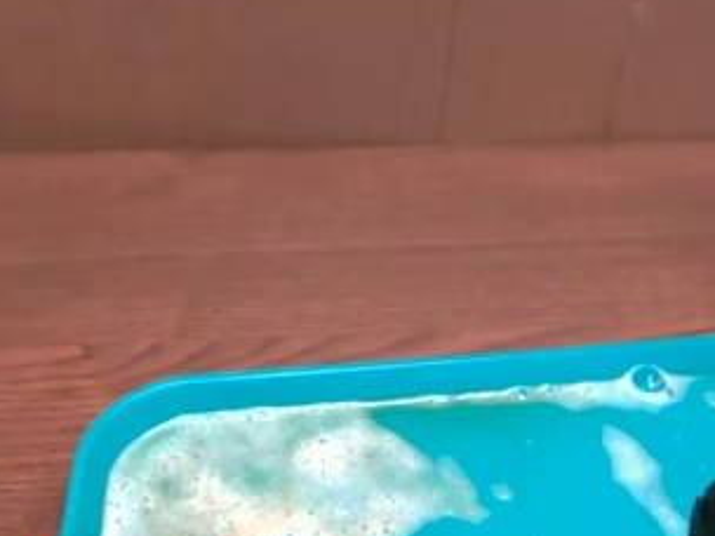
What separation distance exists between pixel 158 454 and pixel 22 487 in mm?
57

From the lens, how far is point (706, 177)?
597mm

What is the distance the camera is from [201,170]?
0.572 metres

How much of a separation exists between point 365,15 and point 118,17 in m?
0.183

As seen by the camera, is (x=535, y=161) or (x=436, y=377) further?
(x=535, y=161)

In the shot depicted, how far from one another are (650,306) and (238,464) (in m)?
0.256

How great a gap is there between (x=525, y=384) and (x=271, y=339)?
130 millimetres

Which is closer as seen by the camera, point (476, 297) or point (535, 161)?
point (476, 297)

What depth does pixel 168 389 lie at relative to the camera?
338 mm

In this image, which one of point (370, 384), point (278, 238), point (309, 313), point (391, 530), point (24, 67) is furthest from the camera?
point (24, 67)

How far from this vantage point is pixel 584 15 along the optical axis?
1.928 ft

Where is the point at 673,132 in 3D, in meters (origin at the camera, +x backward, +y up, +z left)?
(-0.658, 0.116, -0.269)

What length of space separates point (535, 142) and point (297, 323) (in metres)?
0.322

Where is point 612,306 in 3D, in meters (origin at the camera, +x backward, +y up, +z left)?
(-0.441, -0.022, -0.144)

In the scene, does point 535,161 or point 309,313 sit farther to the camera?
point 535,161

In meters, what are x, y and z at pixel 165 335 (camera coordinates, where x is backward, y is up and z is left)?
(-0.402, -0.035, 0.102)

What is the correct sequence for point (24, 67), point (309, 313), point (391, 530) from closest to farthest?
point (391, 530) < point (309, 313) < point (24, 67)

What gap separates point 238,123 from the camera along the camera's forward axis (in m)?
0.607

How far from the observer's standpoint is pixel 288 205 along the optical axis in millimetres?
530

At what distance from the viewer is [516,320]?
0.426 metres

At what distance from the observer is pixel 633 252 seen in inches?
19.44

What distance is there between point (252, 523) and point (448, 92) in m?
0.412

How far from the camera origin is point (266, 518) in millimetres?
297
